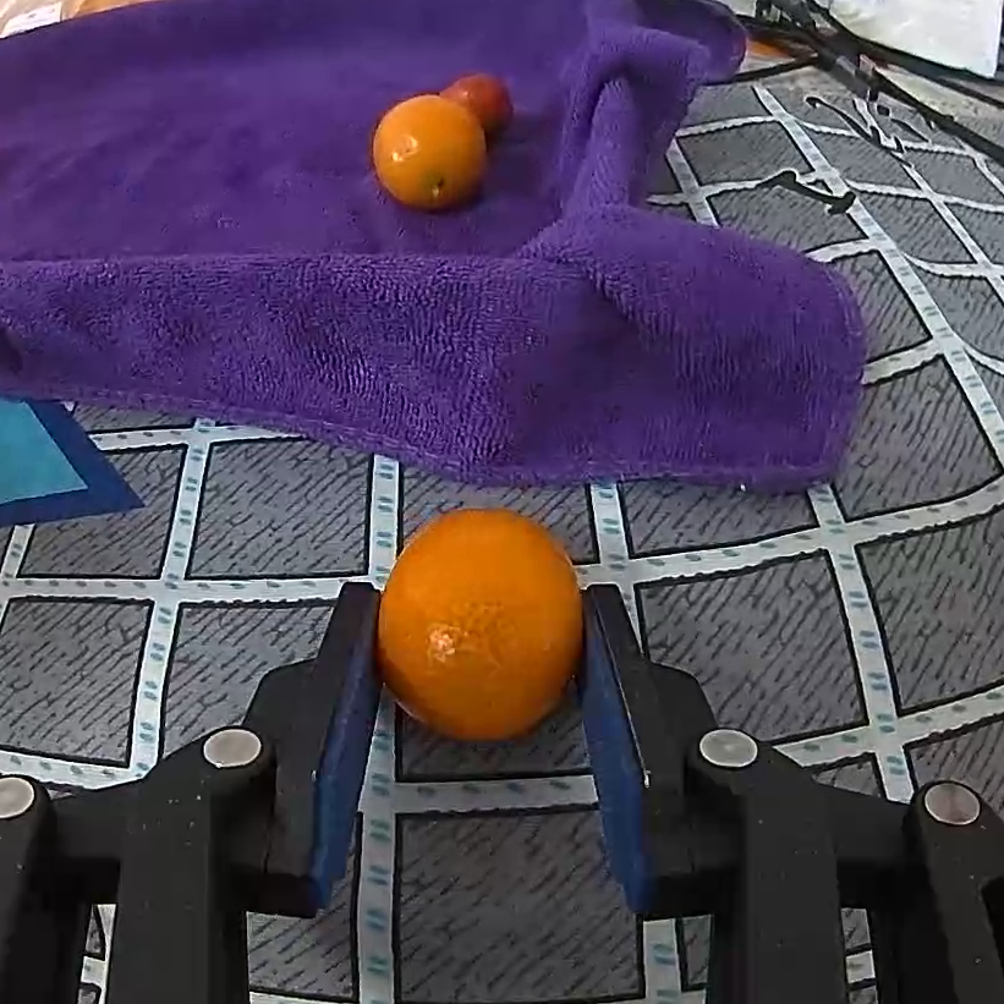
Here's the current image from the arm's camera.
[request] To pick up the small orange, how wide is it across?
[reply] Probably around 3.1cm.
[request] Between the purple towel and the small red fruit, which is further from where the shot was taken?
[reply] I'd go with the small red fruit.
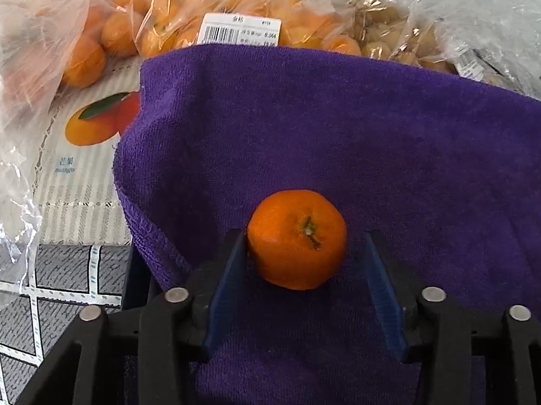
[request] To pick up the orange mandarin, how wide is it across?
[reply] Probably around 3.8cm.
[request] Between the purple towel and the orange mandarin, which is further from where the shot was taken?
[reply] I'd go with the purple towel.
